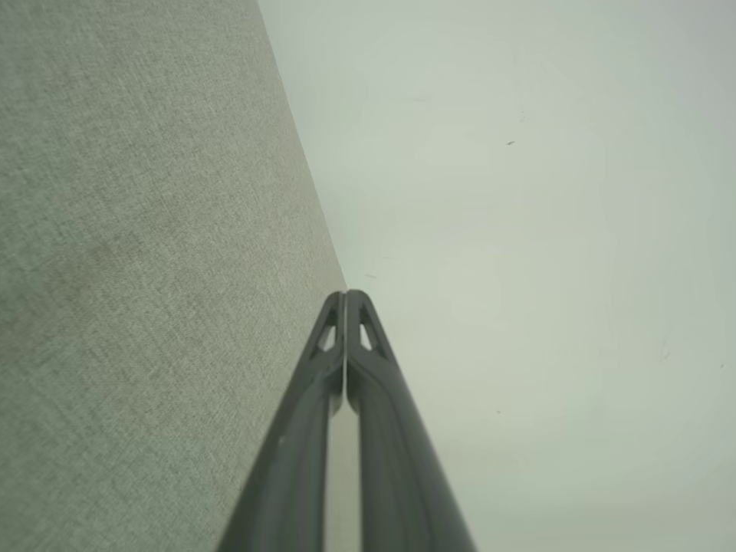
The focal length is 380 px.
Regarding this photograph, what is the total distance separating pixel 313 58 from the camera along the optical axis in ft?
1.58

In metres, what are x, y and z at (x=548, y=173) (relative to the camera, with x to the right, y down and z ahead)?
(0.232, -0.132, 0.499)

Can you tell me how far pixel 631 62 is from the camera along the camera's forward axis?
446 mm

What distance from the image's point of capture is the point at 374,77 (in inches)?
19.05

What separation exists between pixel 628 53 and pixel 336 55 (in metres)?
0.34

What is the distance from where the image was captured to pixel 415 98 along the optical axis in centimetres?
48.6

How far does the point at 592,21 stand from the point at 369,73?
0.26m

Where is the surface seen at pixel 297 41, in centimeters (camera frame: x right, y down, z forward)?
(-9.0, -30.1, 47.8)

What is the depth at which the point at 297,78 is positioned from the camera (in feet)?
1.61

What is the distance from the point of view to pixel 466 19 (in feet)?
1.51

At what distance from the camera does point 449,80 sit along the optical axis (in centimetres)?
47.7

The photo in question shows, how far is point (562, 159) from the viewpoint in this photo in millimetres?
491

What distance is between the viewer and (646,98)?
17.94 inches

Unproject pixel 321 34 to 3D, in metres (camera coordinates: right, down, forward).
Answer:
(-0.059, -0.305, 0.474)

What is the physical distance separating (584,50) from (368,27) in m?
0.26

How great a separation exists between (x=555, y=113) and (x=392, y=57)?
0.691ft
